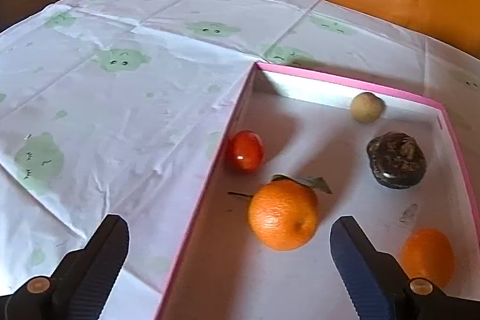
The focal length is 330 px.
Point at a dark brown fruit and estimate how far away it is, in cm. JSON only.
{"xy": [396, 160], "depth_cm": 21.2}
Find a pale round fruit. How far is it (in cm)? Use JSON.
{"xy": [367, 107], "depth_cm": 25.9}
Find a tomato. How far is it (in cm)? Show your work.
Position in the image: (246, 151)
Edge pixels: (244, 130), (244, 173)
Apparent size = 173 - 130 = 43 px
True size ≈ 2.9 cm
Depth = focal length · true size / apparent size = 330 · 2.9 / 43 = 22.3 cm
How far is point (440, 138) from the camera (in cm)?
24.6
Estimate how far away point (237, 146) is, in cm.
21.7
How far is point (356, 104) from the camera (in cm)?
26.4
